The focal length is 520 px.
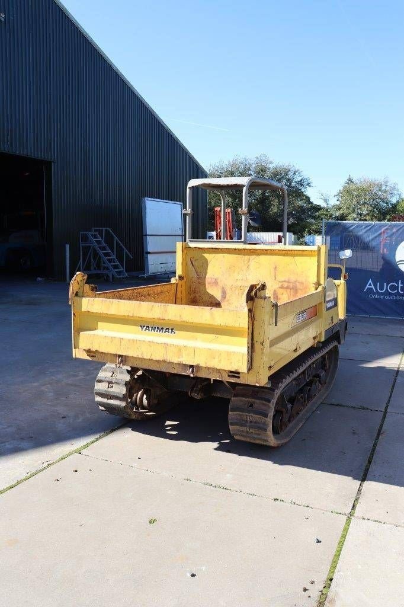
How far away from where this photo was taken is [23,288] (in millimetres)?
15914

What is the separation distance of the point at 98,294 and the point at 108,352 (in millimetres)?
755

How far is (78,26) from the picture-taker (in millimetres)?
17281

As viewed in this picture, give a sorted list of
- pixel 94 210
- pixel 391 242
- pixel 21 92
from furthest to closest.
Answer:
pixel 94 210 → pixel 21 92 → pixel 391 242

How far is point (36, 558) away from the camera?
9.98 ft

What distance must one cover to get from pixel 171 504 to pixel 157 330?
1.37m

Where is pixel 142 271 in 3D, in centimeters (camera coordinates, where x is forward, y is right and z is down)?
(2188, -252, -134)

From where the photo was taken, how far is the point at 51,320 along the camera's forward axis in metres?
10.7

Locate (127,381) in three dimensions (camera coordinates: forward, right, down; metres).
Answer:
(4.80, -0.69, 0.72)

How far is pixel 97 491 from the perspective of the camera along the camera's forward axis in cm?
380

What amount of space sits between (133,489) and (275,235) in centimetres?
2894

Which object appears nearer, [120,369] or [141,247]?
[120,369]

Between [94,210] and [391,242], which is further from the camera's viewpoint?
[94,210]

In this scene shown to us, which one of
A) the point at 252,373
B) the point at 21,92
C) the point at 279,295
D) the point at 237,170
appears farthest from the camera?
the point at 237,170

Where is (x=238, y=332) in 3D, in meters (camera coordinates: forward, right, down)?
(3.94, 0.28, 0.22)

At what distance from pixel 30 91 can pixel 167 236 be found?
6845 millimetres

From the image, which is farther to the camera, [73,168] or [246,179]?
[73,168]

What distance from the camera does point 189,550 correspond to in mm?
3104

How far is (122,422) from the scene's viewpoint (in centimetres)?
515

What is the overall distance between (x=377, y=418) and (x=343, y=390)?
974mm

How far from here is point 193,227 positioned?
24312mm

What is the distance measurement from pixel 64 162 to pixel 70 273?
3834 millimetres

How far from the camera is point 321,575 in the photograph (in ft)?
9.49
